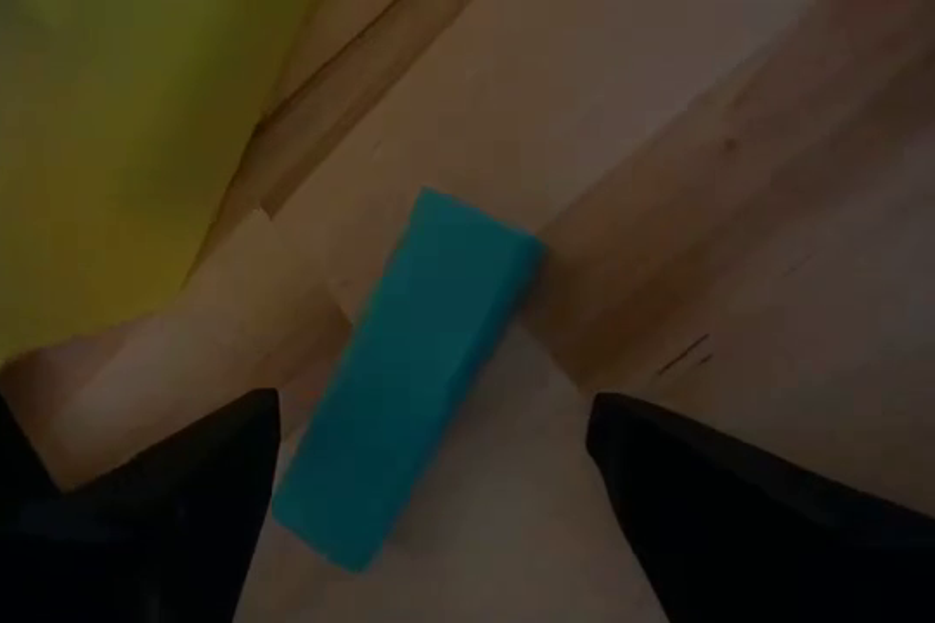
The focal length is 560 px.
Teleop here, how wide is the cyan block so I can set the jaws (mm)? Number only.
24

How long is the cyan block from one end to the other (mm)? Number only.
77

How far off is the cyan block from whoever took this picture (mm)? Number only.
106

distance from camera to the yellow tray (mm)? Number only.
89

